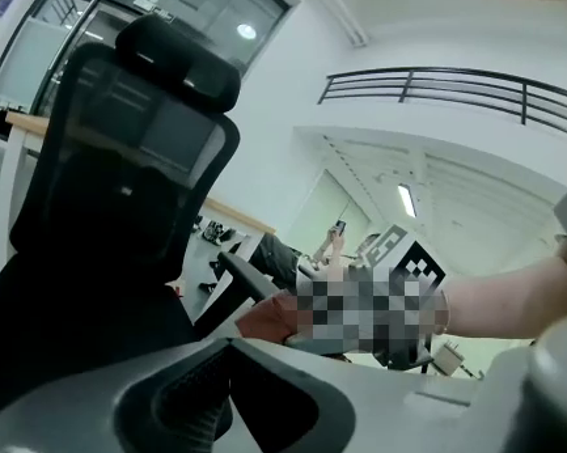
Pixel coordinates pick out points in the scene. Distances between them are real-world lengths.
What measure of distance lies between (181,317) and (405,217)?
17.910 ft

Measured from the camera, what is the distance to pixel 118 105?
327mm

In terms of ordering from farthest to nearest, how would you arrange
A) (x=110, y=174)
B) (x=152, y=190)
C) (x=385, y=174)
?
1. (x=385, y=174)
2. (x=152, y=190)
3. (x=110, y=174)

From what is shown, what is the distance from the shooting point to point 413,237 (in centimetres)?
18.2

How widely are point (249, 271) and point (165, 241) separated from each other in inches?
10.11

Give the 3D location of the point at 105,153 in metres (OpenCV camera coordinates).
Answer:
(-0.390, -0.181, 0.323)

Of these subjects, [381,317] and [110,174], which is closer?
[381,317]

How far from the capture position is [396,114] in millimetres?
2248

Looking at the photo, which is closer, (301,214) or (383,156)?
(383,156)

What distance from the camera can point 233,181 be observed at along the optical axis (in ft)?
10.01

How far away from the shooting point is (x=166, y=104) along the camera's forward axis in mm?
420

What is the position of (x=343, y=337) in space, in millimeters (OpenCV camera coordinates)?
(67, 112, 191)

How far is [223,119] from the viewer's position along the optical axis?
546mm

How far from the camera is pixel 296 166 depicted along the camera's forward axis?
12.106ft

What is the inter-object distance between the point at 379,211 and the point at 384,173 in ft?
7.33

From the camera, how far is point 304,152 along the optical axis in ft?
12.04

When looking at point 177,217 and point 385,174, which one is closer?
point 177,217

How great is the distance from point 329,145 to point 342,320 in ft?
13.72

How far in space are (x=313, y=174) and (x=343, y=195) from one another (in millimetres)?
1212

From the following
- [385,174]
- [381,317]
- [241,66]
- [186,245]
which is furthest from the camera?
[385,174]

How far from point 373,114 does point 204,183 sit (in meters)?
2.74

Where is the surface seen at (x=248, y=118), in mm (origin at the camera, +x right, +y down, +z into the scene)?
(-470, -1659, 2831)

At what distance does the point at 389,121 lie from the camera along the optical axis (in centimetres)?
229.3
